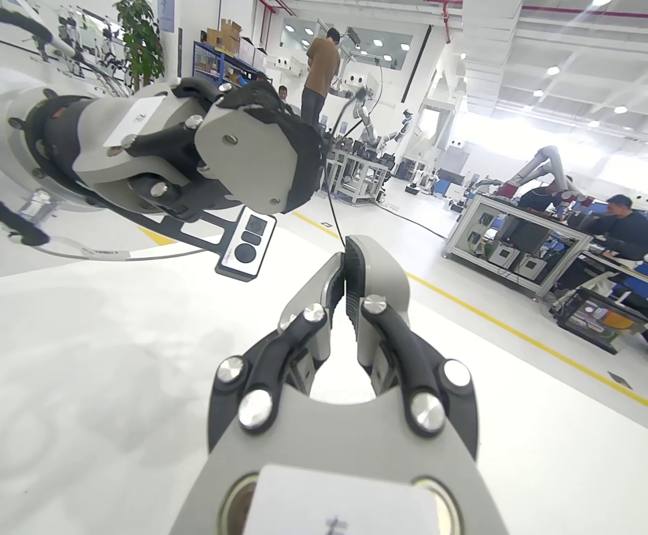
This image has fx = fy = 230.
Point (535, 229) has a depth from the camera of 2.8m.
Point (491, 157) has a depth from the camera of 5.7m.
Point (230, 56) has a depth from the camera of 3.9m.
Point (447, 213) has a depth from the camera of 5.8m.
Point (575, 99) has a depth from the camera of 4.8m.
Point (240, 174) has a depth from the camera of 0.1m.
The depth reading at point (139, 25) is 3.7m.
